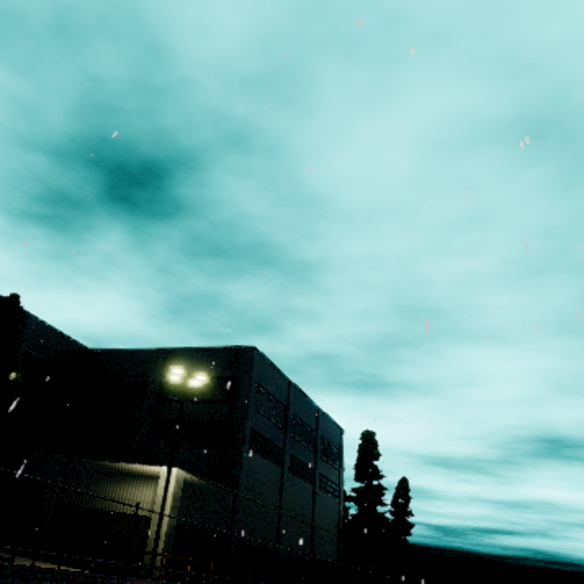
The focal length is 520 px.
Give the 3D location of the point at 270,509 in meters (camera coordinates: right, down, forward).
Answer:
(-2.09, 15.93, 42.14)

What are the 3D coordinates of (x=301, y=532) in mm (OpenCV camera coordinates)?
(200, 19669, 47832)

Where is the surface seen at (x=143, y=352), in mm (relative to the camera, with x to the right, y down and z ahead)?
(-12963, 5184, 44520)

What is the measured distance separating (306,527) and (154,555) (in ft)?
80.3

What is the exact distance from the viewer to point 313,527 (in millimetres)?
50106

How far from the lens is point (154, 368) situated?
43151mm

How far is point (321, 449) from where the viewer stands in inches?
2170

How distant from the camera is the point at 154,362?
43.4m

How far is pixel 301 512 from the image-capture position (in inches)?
1898

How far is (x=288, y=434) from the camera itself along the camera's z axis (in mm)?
46261

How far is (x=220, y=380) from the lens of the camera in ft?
135

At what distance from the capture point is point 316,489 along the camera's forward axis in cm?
5163

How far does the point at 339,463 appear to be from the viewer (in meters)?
59.7
